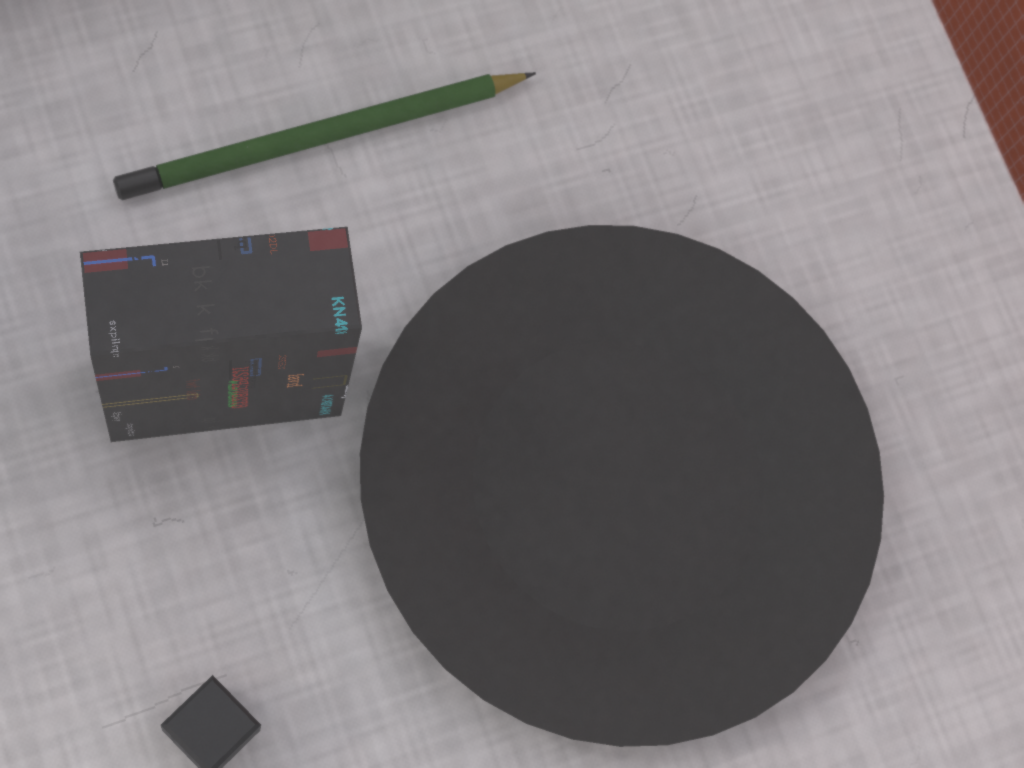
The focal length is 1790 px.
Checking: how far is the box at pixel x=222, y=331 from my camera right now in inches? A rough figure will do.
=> approx. 19 inches
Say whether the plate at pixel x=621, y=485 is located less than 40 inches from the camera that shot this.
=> yes
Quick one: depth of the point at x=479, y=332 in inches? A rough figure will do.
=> approx. 23 inches
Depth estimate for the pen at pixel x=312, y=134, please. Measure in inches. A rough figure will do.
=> approx. 23 inches
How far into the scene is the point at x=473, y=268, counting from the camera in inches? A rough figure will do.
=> approx. 23 inches
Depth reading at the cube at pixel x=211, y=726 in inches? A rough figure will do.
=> approx. 21 inches
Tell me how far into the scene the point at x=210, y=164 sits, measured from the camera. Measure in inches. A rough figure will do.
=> approx. 23 inches
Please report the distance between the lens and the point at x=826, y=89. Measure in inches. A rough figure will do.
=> approx. 25 inches
